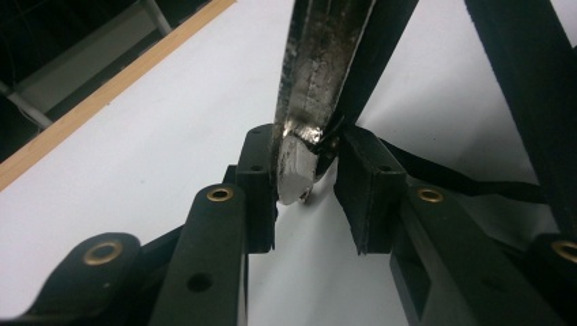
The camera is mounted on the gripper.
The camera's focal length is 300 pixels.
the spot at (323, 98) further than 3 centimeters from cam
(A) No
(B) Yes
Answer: B
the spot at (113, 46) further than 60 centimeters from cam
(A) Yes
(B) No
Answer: A
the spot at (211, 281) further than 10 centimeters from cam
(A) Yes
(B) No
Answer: B
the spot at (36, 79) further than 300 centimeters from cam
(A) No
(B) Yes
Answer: A
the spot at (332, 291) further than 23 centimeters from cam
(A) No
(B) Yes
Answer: A
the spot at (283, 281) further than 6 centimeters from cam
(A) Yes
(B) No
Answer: A
